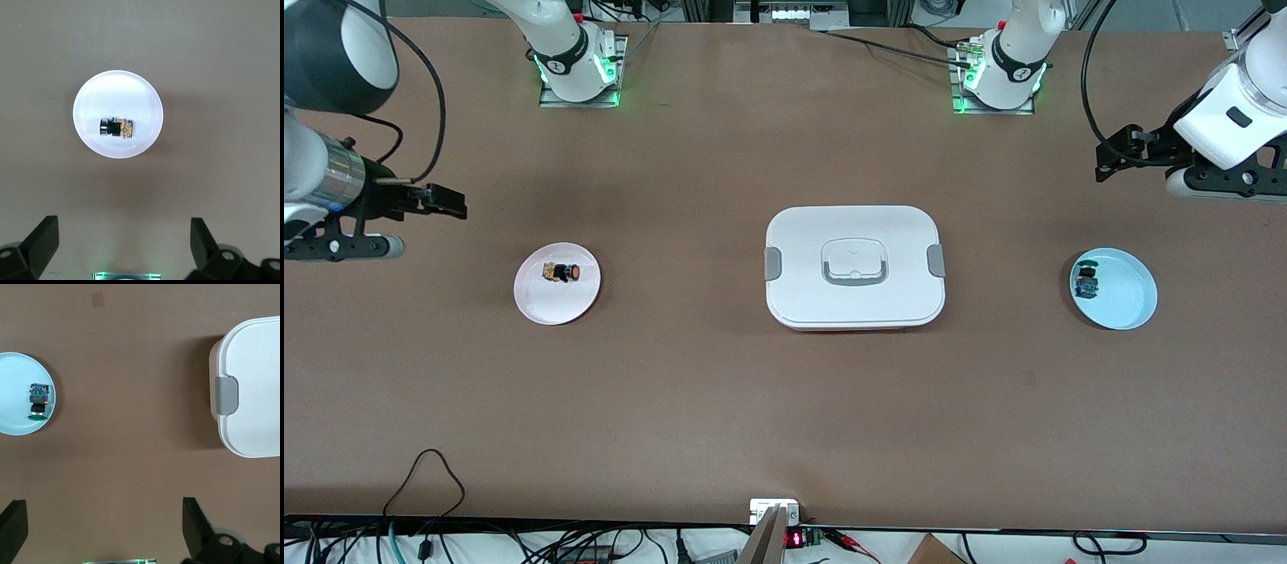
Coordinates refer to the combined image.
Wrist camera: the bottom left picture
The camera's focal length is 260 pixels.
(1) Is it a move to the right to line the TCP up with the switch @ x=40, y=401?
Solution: no
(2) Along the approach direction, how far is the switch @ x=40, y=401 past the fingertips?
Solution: 16in
